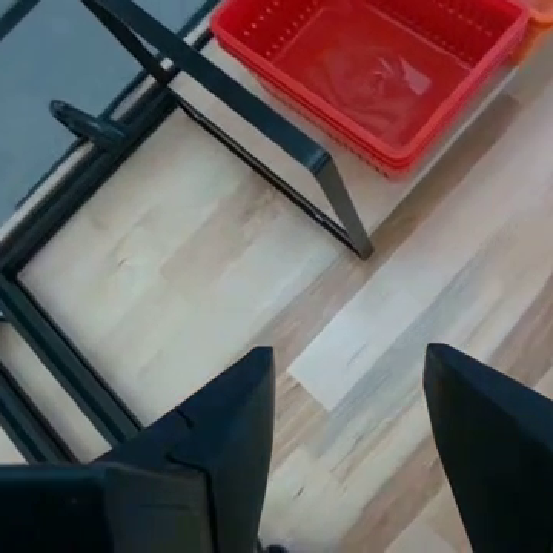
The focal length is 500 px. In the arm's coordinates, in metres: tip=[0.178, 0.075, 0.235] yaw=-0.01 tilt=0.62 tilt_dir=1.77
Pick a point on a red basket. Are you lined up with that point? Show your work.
Red basket: pixel (378, 63)
Where the gripper would land if it went straight down: (371, 398)
Offset right in the picture ~ 0.014 m
Offset up in the picture ~ 0.232 m
Picture right, in the arm's axes = (cos(yaw), sin(yaw)) = (cos(-0.01), sin(-0.01)) = (1.000, -0.010)
Picture up, in the arm's axes = (-sin(yaw), cos(yaw)) = (0.010, 1.000)
Move = offset right * picture right + offset up * picture up = 0.014 * (1.000, -0.010) + 0.232 * (0.010, 1.000) = (0.016, 0.232) m
Target = tip + move = (0.178, 0.075) + (0.016, 0.232) = (0.194, 0.307) m
Distance to move = sqrt(0.016**2 + 0.232**2) = 0.233 m
Lined up (within 0.02 m)? 0.233 >= 0.02, so no
